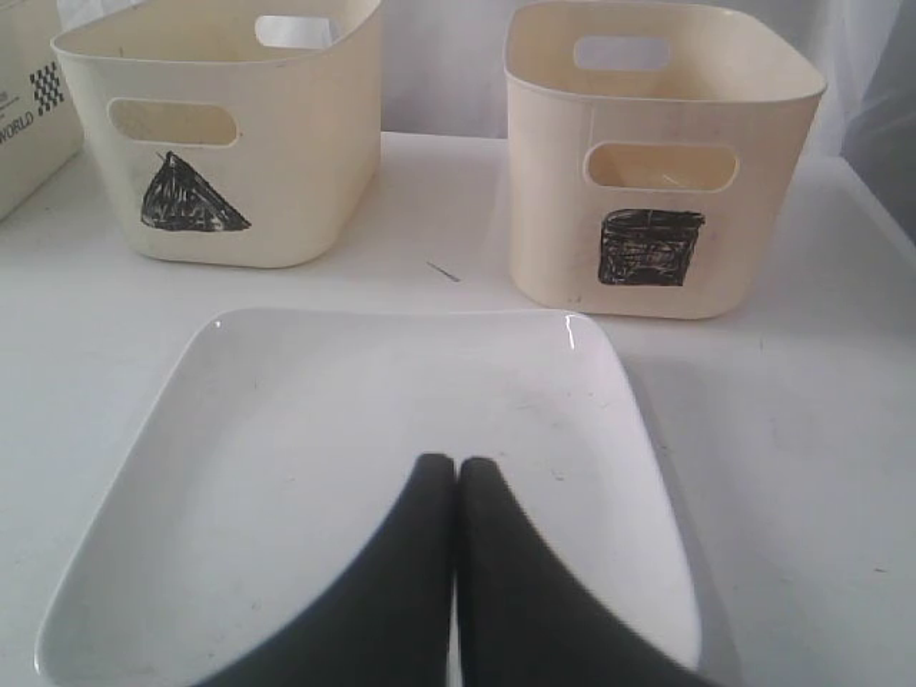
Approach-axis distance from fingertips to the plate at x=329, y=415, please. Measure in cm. 24.8cm
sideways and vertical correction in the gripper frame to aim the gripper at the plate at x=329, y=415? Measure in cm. left 6.7cm; down 12.0cm
